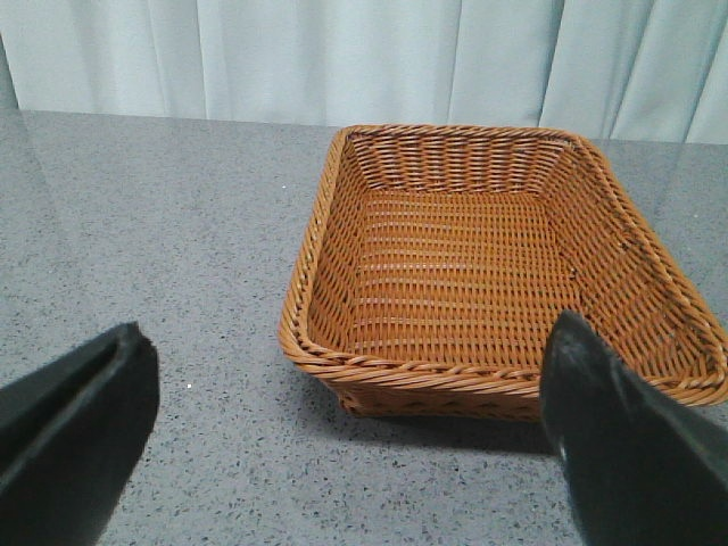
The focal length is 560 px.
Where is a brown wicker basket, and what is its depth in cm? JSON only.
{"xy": [453, 238], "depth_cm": 48.9}
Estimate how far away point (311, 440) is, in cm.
32.0
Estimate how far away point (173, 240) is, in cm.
49.4
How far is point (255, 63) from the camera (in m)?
0.69
